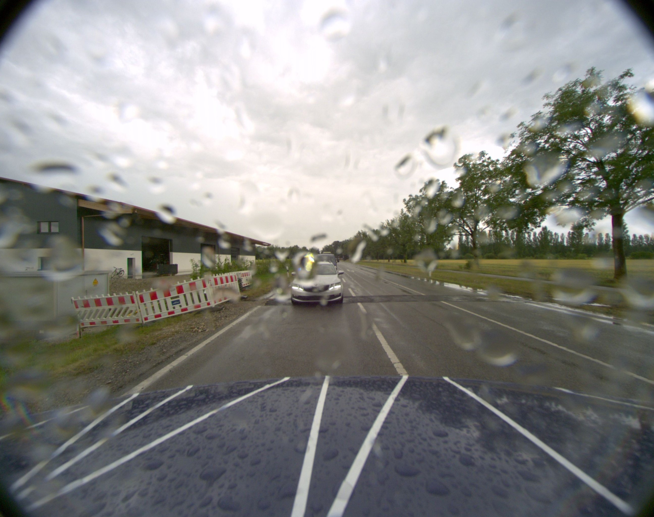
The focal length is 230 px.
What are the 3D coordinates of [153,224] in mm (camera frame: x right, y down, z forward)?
(-23853, -4925, 31272)

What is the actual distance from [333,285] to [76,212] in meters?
28.5

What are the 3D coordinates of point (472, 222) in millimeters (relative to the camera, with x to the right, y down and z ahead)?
(18555, -4965, 29541)

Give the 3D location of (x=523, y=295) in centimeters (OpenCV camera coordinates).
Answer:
(883, 157, 1036)

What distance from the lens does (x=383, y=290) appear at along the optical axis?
37.4 ft

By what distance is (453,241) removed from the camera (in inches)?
1305

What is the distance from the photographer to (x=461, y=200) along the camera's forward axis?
2385 cm

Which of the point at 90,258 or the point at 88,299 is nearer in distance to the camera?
the point at 88,299

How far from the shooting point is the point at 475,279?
1726cm

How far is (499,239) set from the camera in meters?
27.2

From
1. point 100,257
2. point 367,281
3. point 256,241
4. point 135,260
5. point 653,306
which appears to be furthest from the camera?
point 256,241

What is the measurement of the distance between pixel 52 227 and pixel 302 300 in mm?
29942

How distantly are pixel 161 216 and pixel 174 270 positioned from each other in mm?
6913

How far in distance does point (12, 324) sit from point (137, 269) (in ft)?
82.2

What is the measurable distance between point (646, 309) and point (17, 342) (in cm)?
2051

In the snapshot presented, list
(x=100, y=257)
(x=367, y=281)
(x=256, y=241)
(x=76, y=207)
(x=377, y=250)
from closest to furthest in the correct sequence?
1. (x=367, y=281)
2. (x=76, y=207)
3. (x=100, y=257)
4. (x=256, y=241)
5. (x=377, y=250)

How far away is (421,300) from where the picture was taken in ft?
28.3

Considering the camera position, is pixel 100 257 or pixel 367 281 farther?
pixel 100 257

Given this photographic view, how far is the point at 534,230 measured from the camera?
18.0 metres

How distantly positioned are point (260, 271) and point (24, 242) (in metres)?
21.9

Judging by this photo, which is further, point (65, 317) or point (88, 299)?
point (88, 299)

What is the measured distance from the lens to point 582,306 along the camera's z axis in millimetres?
8112

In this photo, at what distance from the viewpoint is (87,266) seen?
22.7 metres
